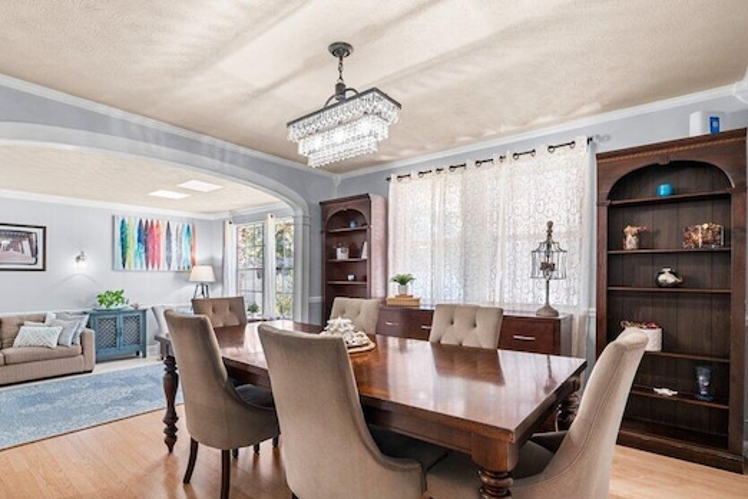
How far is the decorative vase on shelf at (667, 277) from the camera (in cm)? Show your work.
Endpoints: (655, 278), (682, 278)
Actual size ≈ 19.7 cm
Size in pixels = 682 − 655 = 27 px
Focal length ≈ 420 px
Depth = focal length × actual size ÷ size in pixels = 420 × 19.7 ÷ 27 = 306.4 cm
